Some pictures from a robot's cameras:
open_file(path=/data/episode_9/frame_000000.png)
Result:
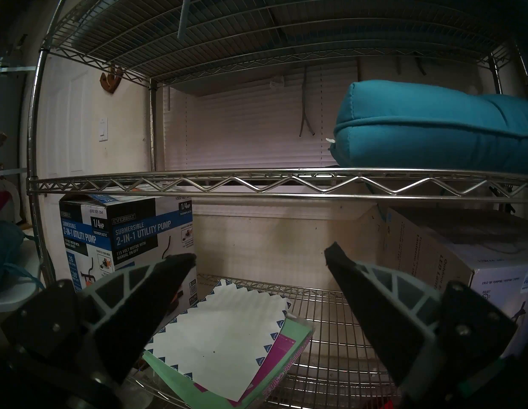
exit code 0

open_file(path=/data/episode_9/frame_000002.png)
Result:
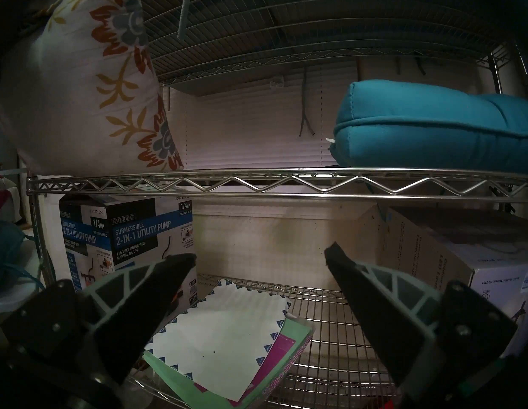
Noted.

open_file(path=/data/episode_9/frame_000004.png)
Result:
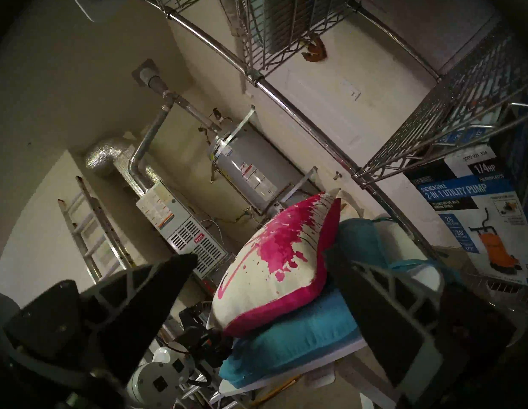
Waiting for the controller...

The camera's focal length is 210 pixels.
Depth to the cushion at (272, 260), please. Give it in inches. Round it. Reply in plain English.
It's roughly 14 inches from the lens.
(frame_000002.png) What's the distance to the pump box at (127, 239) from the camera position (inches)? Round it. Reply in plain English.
Roughly 14 inches.
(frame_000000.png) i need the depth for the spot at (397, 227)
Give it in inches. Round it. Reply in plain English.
It's roughly 19 inches from the lens.
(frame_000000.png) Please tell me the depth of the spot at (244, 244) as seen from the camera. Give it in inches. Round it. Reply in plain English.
Somewhere near 32 inches.
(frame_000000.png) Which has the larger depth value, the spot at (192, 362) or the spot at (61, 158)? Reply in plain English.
That would be the spot at (61, 158).
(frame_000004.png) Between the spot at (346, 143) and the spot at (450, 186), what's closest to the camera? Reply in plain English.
The spot at (450, 186) is closer to the camera.
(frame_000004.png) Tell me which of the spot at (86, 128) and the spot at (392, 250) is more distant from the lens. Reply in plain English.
the spot at (86, 128)
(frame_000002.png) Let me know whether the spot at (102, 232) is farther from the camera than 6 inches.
Yes.
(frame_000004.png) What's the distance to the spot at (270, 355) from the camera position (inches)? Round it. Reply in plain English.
15 inches from the camera.
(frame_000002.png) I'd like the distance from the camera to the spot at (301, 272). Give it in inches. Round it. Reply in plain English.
Somewhere near 29 inches.
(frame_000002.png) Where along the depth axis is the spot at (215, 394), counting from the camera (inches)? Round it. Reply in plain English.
Maybe 11 inches.
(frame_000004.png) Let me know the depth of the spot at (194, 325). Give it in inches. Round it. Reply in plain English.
Roughly 17 inches from the viewpoint.
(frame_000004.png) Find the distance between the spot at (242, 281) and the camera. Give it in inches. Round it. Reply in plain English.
16 inches from the camera.
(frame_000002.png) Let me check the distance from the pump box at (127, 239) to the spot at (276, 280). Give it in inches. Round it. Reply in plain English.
That's roughly 22 inches.
